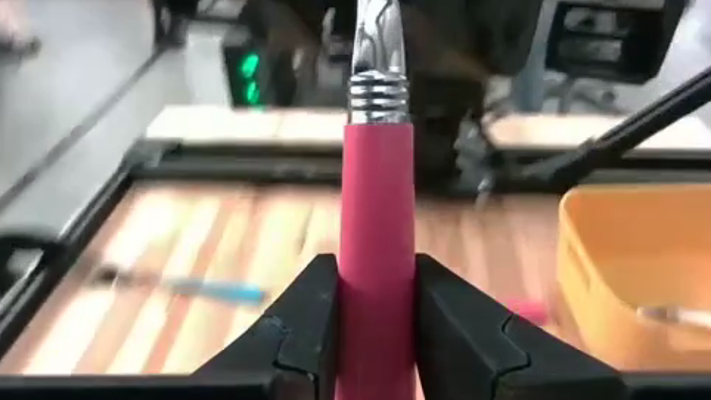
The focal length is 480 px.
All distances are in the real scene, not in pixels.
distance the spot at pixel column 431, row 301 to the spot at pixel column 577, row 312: 13.5 inches
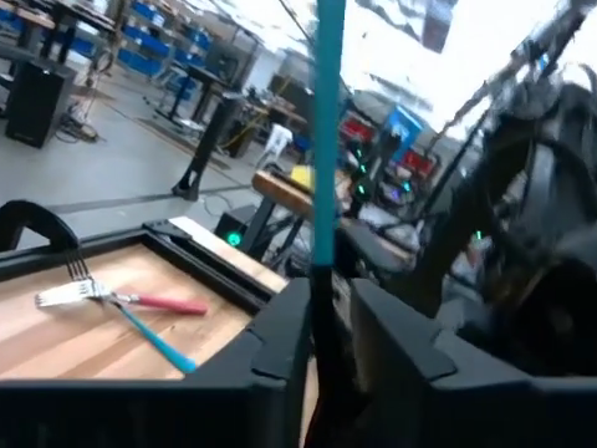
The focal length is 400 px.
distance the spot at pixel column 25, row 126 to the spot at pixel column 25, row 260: 130.1 inches
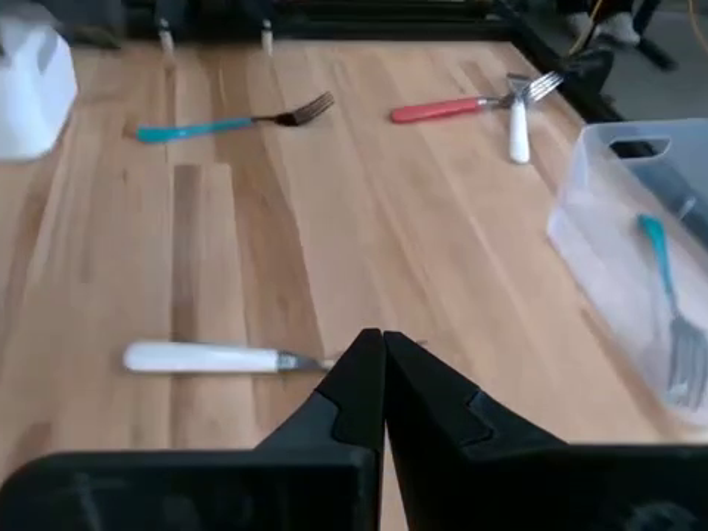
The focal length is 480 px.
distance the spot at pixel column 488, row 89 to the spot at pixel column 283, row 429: 20.9 inches
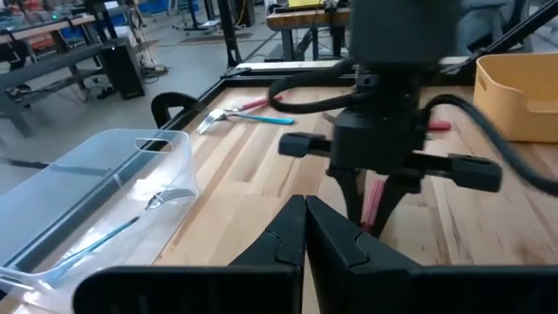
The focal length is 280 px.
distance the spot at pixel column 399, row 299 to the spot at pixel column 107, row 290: 1.5 inches
